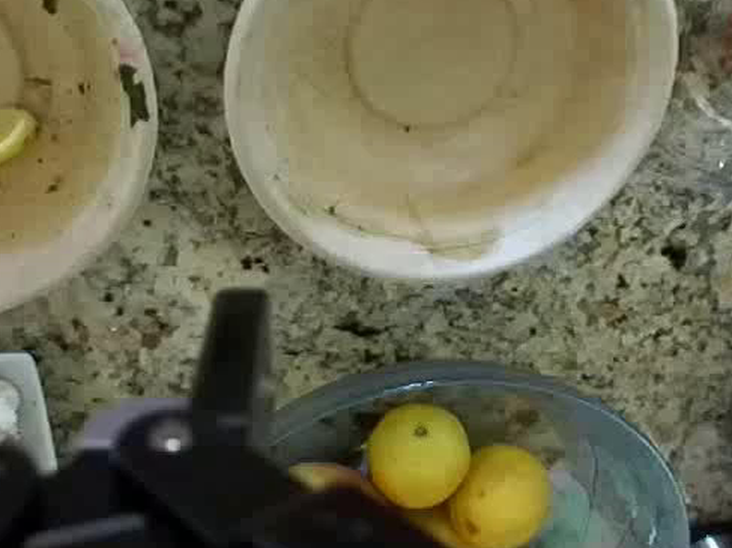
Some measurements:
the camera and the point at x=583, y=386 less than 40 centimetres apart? nope
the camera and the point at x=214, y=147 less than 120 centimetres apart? yep
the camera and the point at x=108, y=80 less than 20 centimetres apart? nope
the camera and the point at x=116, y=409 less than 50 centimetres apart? nope
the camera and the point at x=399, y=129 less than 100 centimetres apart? yep
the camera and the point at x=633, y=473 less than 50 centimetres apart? nope
